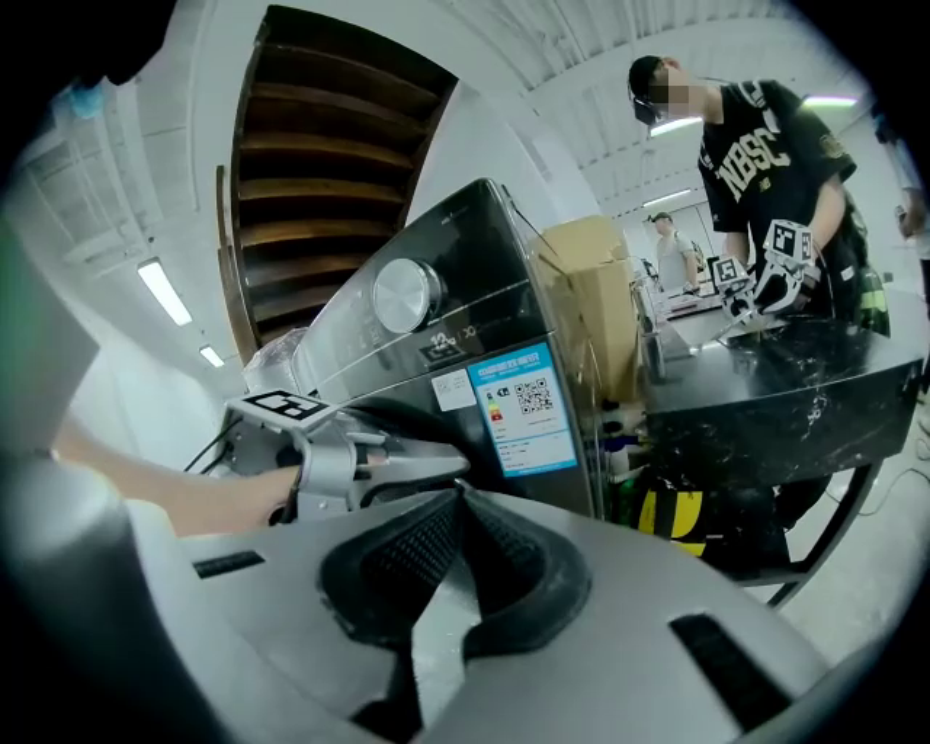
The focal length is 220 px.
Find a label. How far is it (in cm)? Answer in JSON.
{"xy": [516, 400], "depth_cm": 17.1}
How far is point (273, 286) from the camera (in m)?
1.15
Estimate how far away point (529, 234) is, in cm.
17.0
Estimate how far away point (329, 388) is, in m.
0.32
